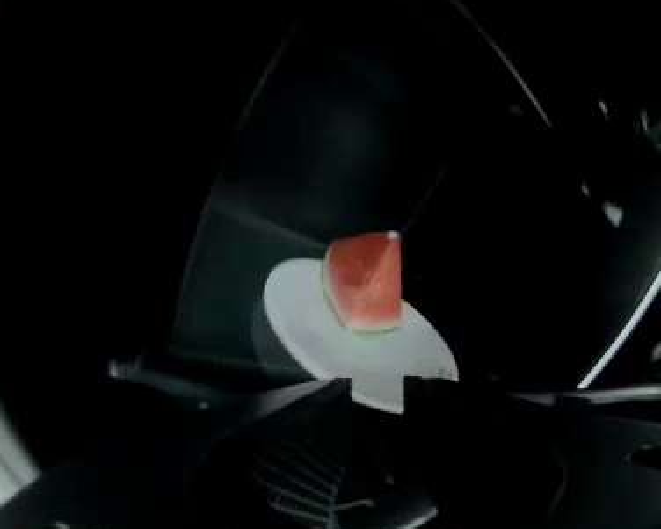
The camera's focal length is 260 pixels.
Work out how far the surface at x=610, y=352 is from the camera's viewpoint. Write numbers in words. fifteen centimetres
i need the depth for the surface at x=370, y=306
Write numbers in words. eighteen centimetres
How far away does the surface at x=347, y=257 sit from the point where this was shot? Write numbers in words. twenty centimetres
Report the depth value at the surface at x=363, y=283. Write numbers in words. eighteen centimetres
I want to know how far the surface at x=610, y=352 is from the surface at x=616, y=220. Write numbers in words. twelve centimetres
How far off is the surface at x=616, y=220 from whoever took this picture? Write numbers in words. sixteen centimetres
